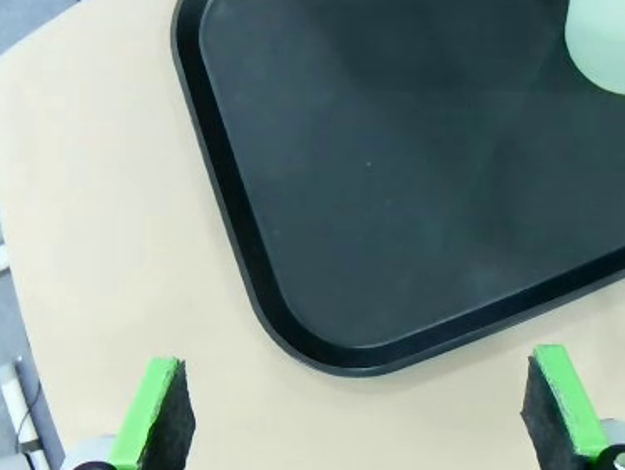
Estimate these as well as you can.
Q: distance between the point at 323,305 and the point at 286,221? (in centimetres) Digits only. 4.9
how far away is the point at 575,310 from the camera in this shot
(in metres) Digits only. 0.288
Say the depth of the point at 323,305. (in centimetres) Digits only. 31.7
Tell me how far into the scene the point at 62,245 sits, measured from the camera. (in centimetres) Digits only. 36.6
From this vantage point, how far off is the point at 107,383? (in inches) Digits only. 13.7
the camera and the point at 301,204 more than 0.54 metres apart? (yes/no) no
